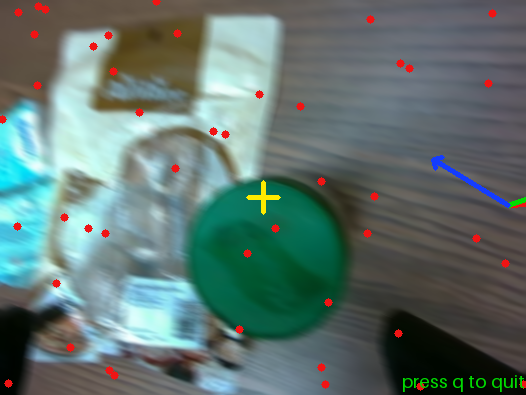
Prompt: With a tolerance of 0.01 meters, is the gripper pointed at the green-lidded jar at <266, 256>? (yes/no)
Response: No

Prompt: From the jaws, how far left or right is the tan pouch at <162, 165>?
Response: 0.032 meters to the left

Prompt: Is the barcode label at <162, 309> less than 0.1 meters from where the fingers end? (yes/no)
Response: No

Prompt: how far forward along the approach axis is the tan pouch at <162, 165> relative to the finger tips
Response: 0.135 meters

